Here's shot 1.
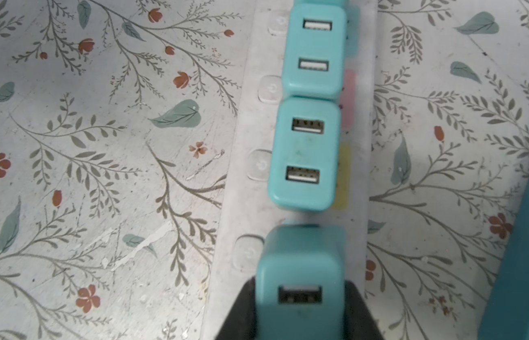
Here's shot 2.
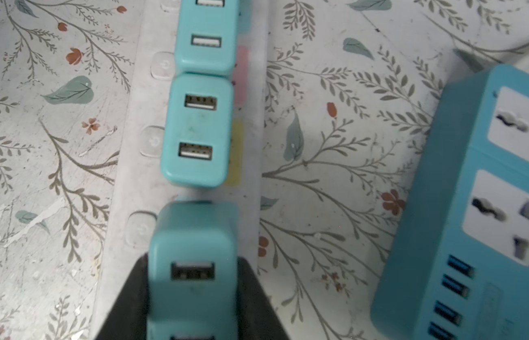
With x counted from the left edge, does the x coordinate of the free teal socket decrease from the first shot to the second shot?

Yes.

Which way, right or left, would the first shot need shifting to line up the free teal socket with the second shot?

Left.

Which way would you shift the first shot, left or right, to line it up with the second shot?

Left.

